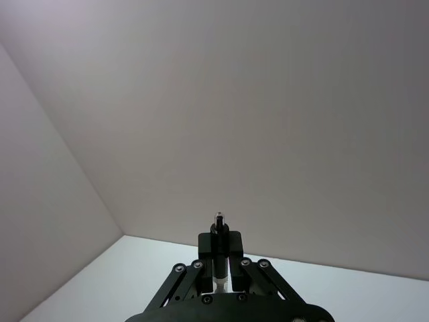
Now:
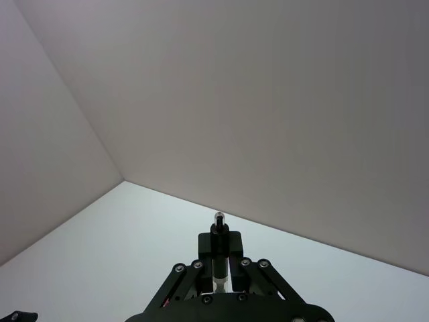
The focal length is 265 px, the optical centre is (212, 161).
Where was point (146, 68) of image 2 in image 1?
[151, 127]
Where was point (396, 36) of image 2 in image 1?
[348, 91]
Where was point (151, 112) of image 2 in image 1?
[155, 165]
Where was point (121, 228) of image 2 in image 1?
[127, 281]
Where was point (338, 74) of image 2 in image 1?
[313, 120]
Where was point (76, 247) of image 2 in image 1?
[80, 307]
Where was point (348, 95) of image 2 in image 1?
[322, 135]
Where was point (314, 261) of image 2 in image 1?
[319, 284]
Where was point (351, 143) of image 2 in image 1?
[331, 172]
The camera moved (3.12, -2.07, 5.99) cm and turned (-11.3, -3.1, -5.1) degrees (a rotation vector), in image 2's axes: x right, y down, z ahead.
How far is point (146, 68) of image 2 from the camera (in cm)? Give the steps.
Match in image 1: (151, 127)
Lens distortion: small
Without the rotation = (151, 127) rotated by (11.3, 3.1, 5.1) degrees = (169, 68)
Parallax in x = 169 - 146 = 23 px
Pixels from centre = 169 - 212 = -43 px
Depth = (focal length × move right - pixels from centre × move ahead) / parallax = (265 × 3.12 - (-43) × 5.99) / 23 = (826.8 - (-257.57)) / 23 = 1084.37 / 23 = 47.1 cm
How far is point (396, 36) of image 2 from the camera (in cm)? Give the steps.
Match in image 1: (348, 91)
Lens distortion: small
Without the rotation = (348, 91) rotated by (11.3, 3.1, 5.1) degrees = (386, 43)
Parallax in x = 386 - 396 = -10 px
Pixels from centre = 386 - 212 = 174 px
Depth = (focal length × move right - pixels from centre × move ahead) / parallax = (265 × 3.12 - 174 × 5.99) / (-10) = (826.8 - 1042.26) / (-10) = -215.46 / (-10) = 21.5 cm
